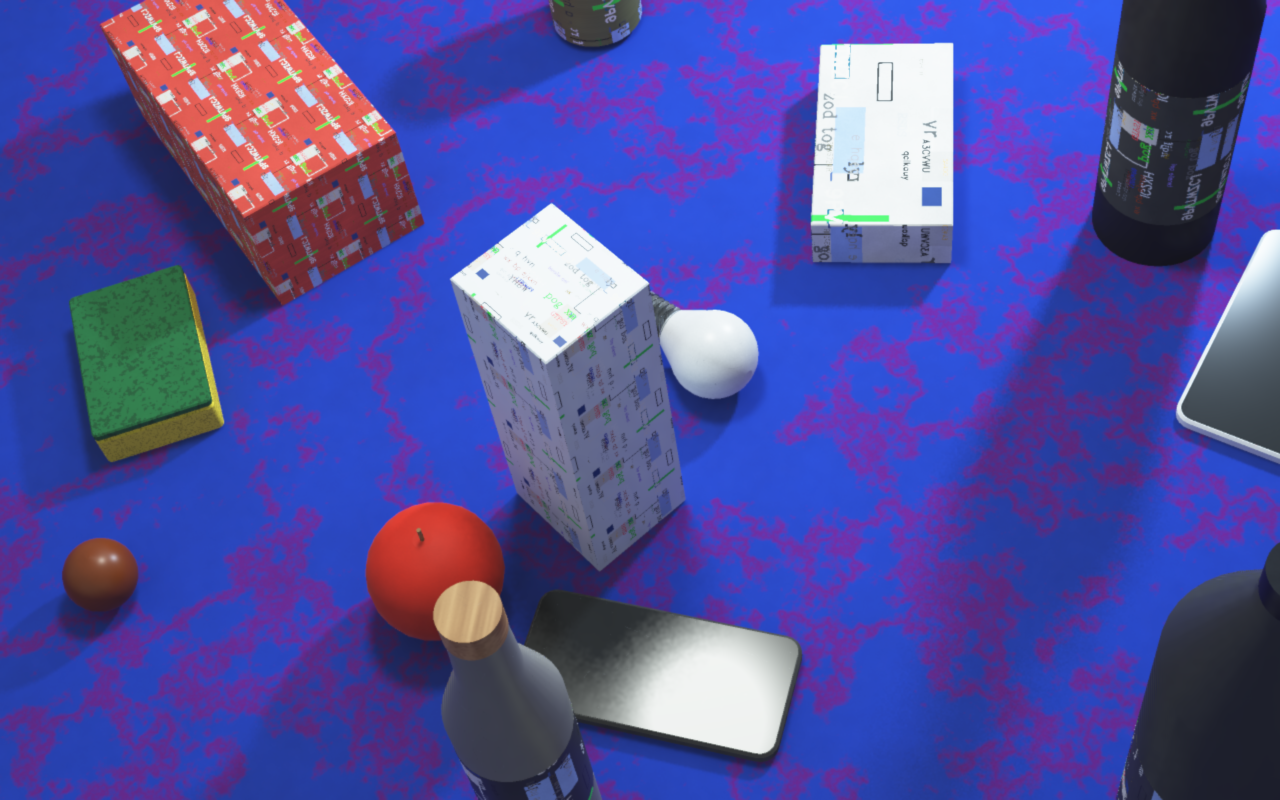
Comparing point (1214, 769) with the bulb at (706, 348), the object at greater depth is the bulb at (706, 348).
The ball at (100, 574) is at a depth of 105.5 cm.
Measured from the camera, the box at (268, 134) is 116.4 cm away.
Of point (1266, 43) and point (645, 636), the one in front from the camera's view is point (645, 636).
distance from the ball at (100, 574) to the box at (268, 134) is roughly 29.7 cm
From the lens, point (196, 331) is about 116.1 cm away.
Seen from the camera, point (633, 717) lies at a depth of 100.3 cm.
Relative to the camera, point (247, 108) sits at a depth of 117.9 cm.
